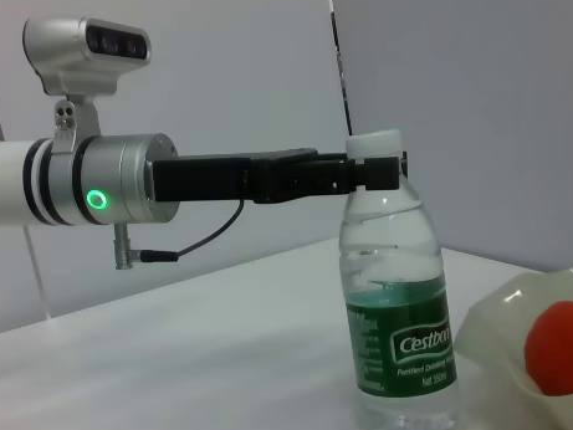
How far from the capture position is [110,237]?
862 millimetres

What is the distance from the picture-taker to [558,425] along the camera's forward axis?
401mm

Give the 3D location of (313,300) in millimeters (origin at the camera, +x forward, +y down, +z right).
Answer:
(731, 83, 27)

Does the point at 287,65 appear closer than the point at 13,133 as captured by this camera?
No

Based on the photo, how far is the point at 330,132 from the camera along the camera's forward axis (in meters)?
0.94

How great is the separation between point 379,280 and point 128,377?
0.29 metres

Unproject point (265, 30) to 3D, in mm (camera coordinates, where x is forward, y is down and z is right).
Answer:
(894, -218, -25)

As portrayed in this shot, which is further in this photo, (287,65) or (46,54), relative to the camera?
(287,65)

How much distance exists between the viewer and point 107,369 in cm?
64.2

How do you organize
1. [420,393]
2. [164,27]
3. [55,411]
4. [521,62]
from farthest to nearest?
1. [164,27]
2. [521,62]
3. [55,411]
4. [420,393]

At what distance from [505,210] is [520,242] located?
1.34 inches

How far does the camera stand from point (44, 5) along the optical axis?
80.4cm

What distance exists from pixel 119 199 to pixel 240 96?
1.478ft

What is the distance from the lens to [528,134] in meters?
0.68

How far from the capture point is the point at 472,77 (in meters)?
0.73

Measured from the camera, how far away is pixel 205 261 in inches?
35.76

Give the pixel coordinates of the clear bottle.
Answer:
(403, 341)
